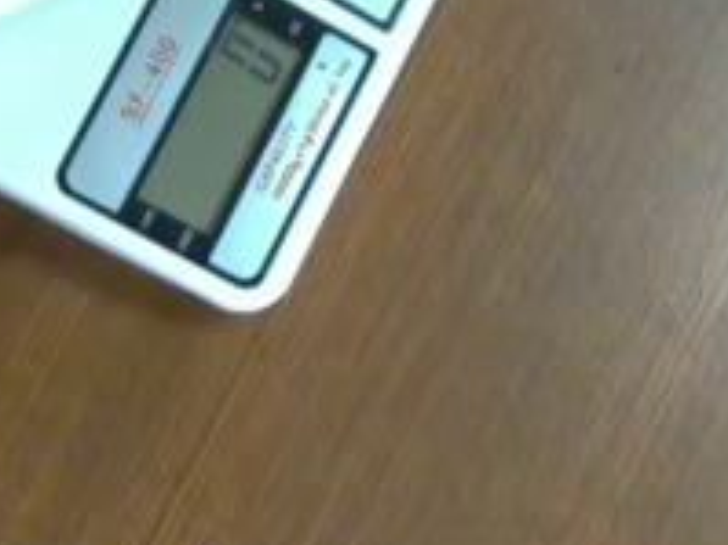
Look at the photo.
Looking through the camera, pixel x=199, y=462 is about 29.7 centimeters away.
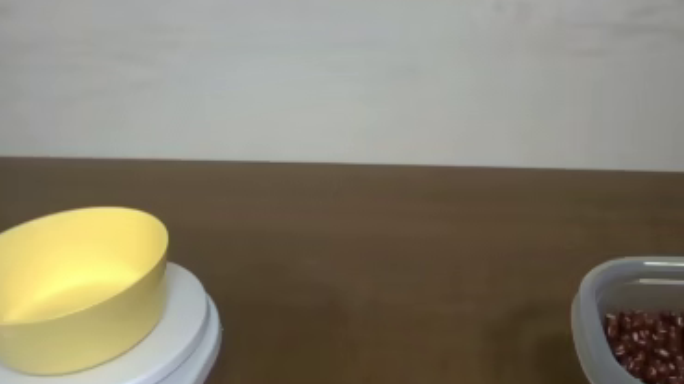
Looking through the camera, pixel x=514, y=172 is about 60.2 centimeters away.
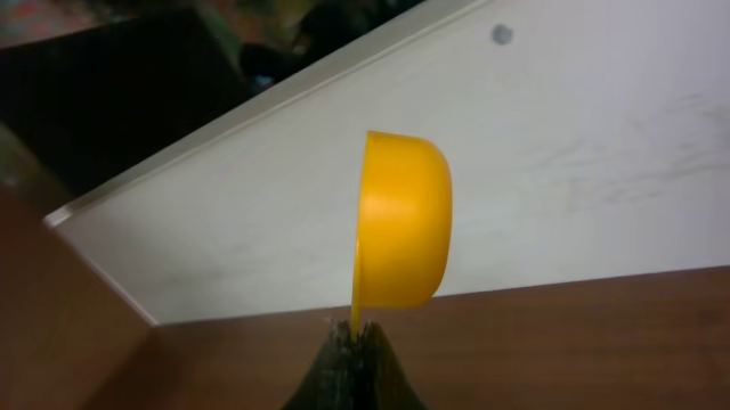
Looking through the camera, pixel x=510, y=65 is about 37.4 centimeters away.
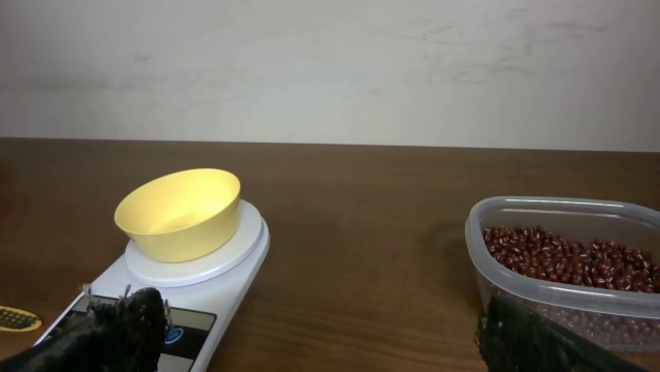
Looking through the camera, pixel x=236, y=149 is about 65.9 centimeters away.
